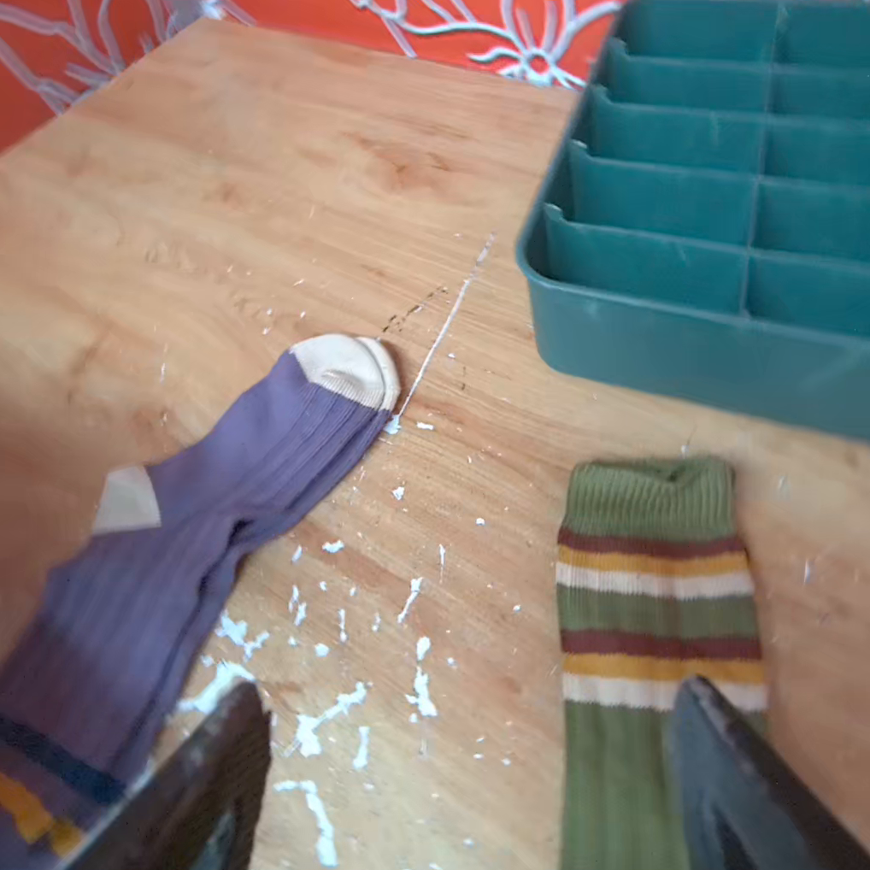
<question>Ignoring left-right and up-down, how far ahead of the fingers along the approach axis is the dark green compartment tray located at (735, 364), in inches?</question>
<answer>Around 8.0 in forward.</answer>
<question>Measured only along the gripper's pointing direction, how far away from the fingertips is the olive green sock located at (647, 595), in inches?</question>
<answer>Looks like 5.3 in.</answer>
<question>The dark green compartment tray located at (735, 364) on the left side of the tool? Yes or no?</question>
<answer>No</answer>
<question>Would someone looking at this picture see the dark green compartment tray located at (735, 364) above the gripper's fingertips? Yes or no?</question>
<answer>Yes.</answer>
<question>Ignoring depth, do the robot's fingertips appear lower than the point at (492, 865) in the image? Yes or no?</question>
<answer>No.</answer>
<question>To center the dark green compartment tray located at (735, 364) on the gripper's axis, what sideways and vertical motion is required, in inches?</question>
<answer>The gripper should go 5.4 in right and 1.5 in down.</answer>
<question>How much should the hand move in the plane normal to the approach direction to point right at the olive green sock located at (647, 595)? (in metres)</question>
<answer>To line the gripper up with the olive green sock located at (647, 595) in its own frame, it should move 0.084 m right and 0.116 m down.</answer>
